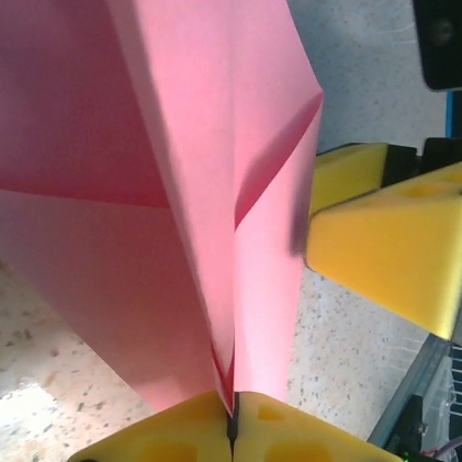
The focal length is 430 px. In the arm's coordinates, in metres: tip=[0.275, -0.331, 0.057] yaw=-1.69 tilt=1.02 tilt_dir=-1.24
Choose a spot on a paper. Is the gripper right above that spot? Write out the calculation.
Paper: pixel (158, 267)
Where the gripper would land: (132, 382)
Offset right in the image ≈ -0.011 m (measured in the arm's xy plane; from this camera angle, the point appears right of the landing spot)
Offset up in the image ≈ 0.032 m
Image right, in the arm's axes = (cos(yaw), sin(yaw)) = (cos(-1.69), sin(-1.69)) = (-0.119, -0.993)
Image up, in the arm's axes = (-sin(yaw), cos(yaw)) = (0.993, -0.119)
Move = offset right × image right + offset up × image up = -0.011 × (-0.119, -0.993) + 0.032 × (0.993, -0.119) = (0.033, 0.007) m
Target = tip + move = (0.275, -0.331) + (0.033, 0.007) = (0.308, -0.324) m
Length of the move = √(0.033² + 0.007²) = 0.034 m
Lined up (within 0.02 m)? 0.034 ≥ 0.02, so no
